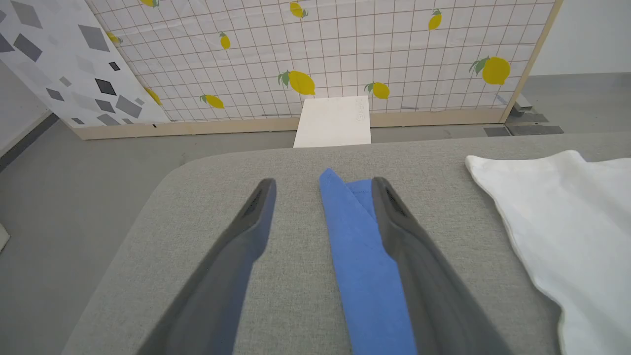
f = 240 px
viewer distance to the white box @ x=335, y=121: 76 cm
the patterned panel @ x=59, y=59 z distance from camera: 81 cm
viewer distance to the lemon-print grid screen @ x=320, y=49: 72 cm
